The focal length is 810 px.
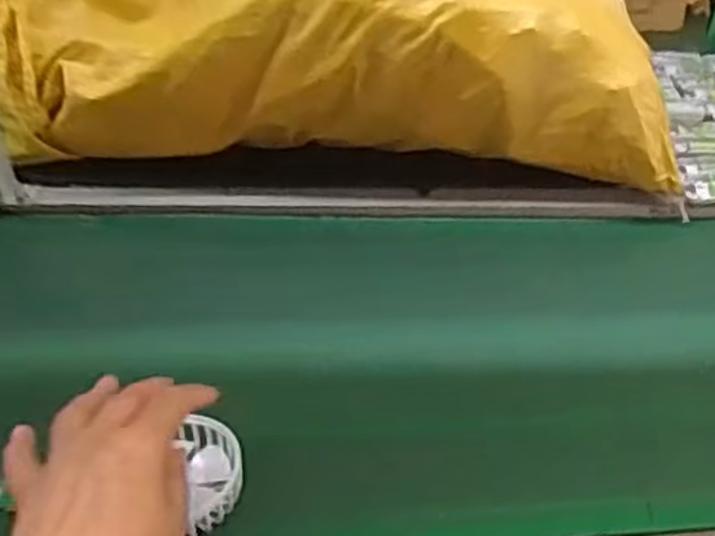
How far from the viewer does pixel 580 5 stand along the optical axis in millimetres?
785

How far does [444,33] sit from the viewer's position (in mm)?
763

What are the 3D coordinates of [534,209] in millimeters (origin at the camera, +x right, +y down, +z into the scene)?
(182, -60, 812)

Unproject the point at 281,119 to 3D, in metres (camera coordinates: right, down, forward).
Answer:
(-0.062, -0.141, 0.833)

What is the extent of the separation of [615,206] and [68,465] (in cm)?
57.0

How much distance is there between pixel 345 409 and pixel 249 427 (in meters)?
0.073

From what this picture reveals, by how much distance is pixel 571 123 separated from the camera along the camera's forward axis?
0.779m

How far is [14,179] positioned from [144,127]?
0.119 metres

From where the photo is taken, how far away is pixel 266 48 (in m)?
0.794

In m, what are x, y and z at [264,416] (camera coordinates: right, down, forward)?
(-0.060, 0.109, 0.623)

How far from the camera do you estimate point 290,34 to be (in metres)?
0.786

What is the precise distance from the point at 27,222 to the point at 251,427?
36.2cm

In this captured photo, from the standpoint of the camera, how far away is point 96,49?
84.5cm

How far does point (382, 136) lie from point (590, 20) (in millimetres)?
236

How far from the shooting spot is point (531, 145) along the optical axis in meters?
0.794

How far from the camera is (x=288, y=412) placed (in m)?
0.632

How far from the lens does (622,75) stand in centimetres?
76.9

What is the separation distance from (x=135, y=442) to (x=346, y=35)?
451 mm
